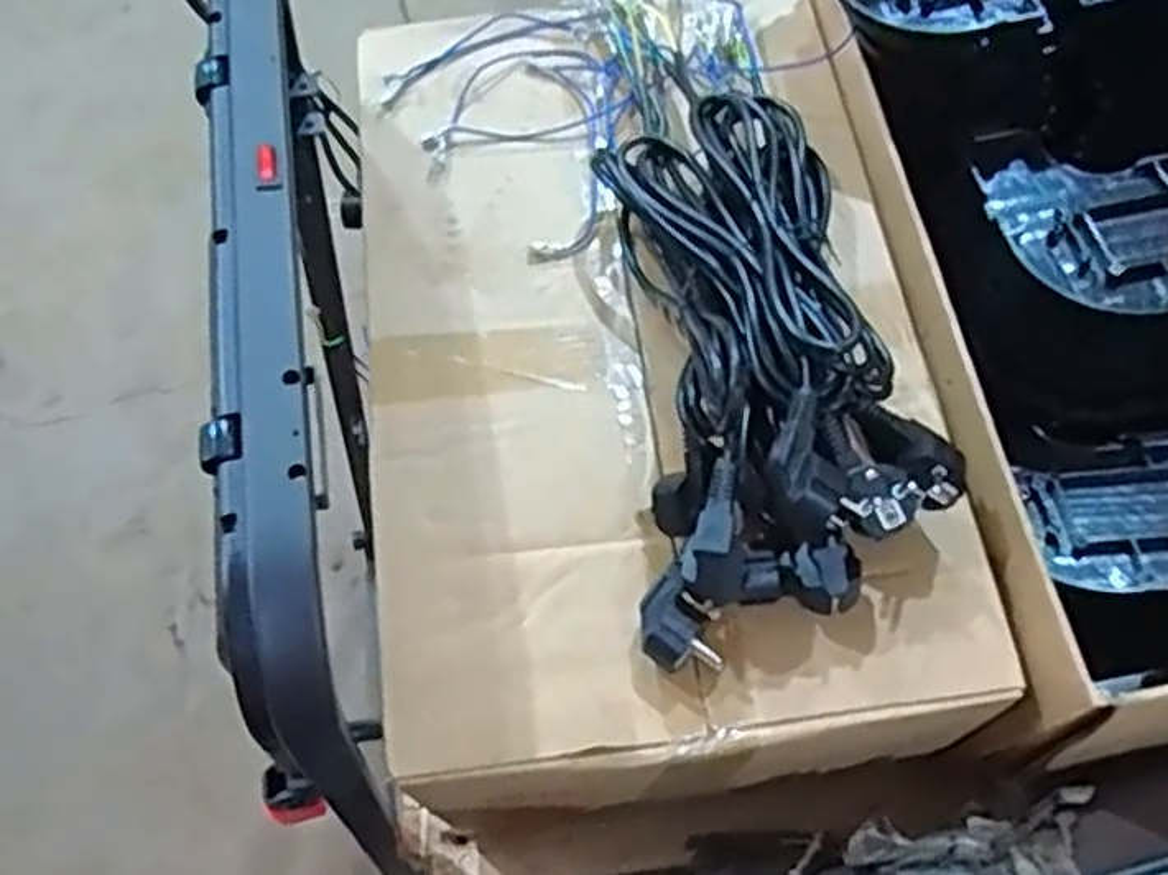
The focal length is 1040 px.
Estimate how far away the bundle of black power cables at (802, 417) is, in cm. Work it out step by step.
Opposite edges: (758, 95), (813, 613)
Real size: about 30.3 cm
Size in the image = sqrt((813 - 758)^2 + (613 - 95)^2) = 521 px
Depth = focal length * real size / size in the image = 1040 * 30.3 / 521 = 60.5 cm
